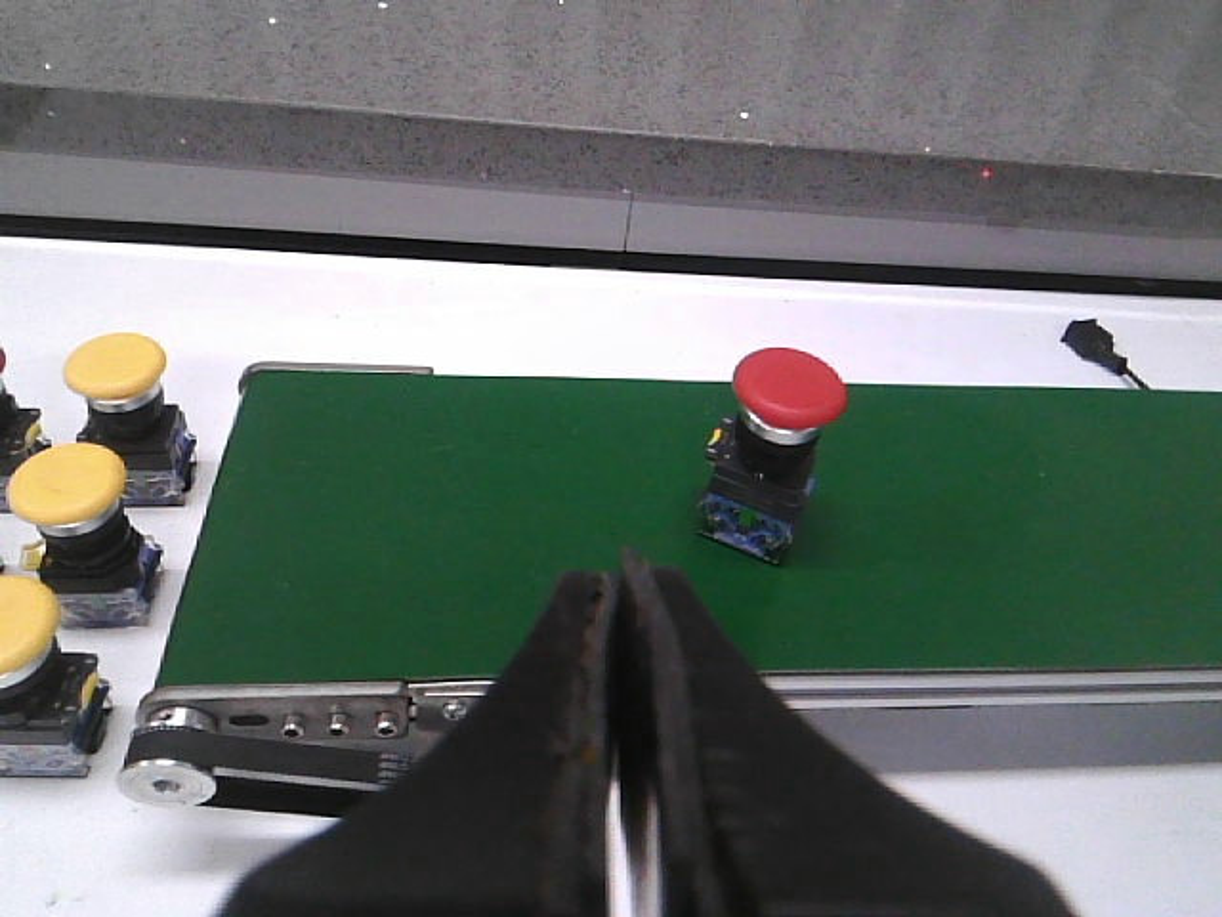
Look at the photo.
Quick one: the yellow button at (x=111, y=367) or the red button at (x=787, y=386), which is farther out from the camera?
The yellow button.

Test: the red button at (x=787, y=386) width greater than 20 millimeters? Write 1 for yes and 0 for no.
1

